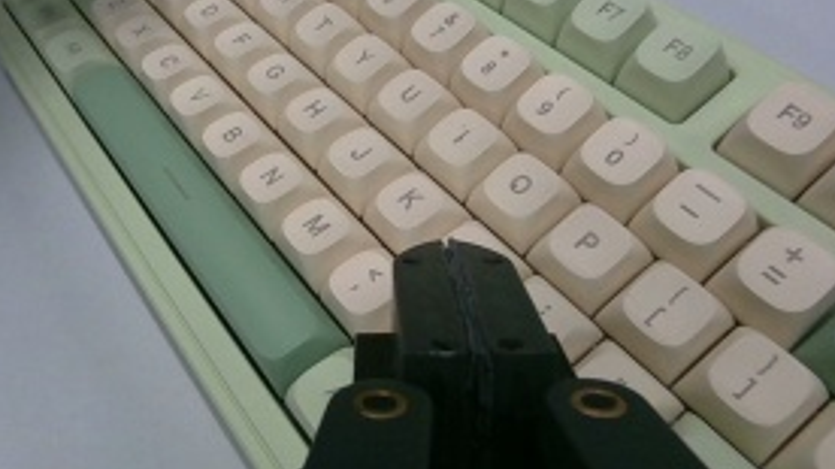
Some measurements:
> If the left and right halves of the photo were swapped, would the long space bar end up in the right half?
Yes
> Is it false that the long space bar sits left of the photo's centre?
No
